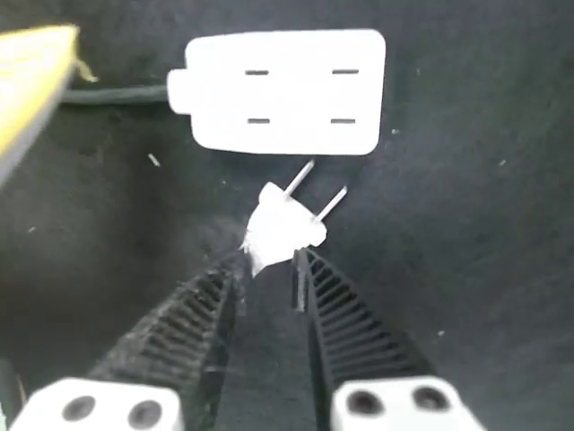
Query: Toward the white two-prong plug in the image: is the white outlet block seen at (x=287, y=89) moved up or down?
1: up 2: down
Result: 2
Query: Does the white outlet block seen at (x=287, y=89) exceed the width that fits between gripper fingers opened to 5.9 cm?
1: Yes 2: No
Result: 2
